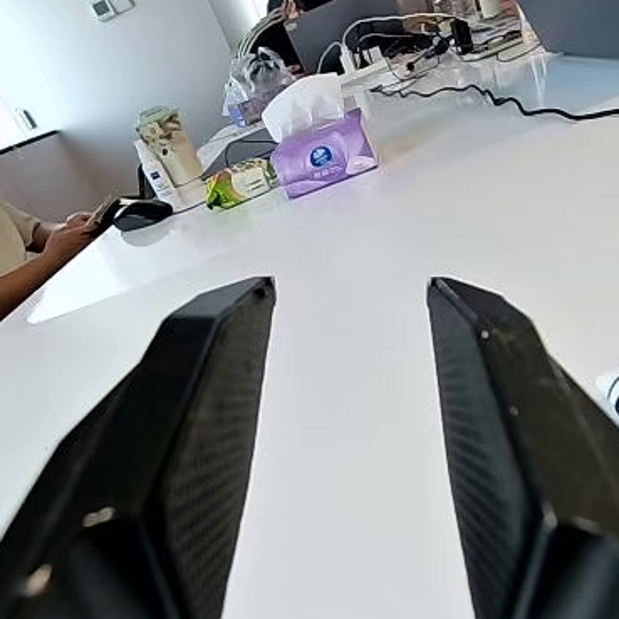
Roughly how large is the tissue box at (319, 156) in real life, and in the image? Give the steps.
True span ~ 11.5 cm
Edges: (278, 173), (367, 138)
Span in the image = sqrt((367 - 278)**2 + (173 - 138)**2) = 96 px
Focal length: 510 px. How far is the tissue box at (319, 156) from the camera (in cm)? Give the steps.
Depth = focal length * true span / span in the image = 510 * 11.5 / 96 = 61.1 cm
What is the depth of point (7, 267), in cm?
109.8
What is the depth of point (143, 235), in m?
0.787
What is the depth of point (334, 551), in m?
0.188
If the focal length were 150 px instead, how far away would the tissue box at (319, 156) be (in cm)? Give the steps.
Depth = focal length * true span / span in the image = 150 * 11.5 / 96 = 18.0 cm
